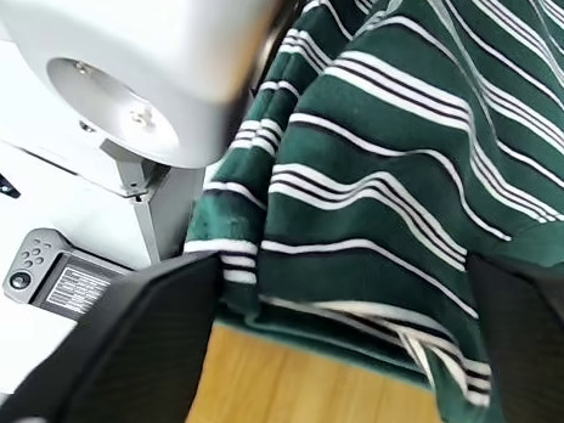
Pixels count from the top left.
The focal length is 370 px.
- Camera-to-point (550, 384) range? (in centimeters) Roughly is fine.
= 6
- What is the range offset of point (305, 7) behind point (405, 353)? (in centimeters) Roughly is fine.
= 3
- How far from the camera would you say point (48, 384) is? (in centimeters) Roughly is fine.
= 5
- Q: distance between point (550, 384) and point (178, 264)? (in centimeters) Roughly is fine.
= 8
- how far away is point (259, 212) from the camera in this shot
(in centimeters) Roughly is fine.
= 10
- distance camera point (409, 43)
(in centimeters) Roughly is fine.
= 13
